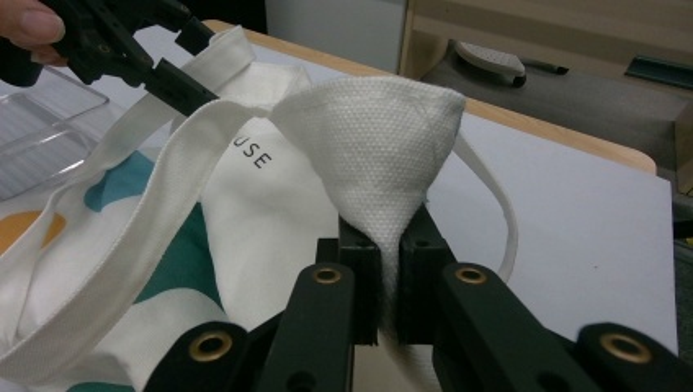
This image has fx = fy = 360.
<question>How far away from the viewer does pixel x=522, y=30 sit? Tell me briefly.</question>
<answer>127 cm or so.</answer>
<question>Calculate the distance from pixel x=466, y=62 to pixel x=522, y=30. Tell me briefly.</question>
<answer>Somewhere around 69 cm.</answer>
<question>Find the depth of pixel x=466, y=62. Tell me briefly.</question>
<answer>That's 194 cm.</answer>
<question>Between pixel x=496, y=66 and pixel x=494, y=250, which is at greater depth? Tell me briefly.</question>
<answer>My answer is pixel x=496, y=66.</answer>
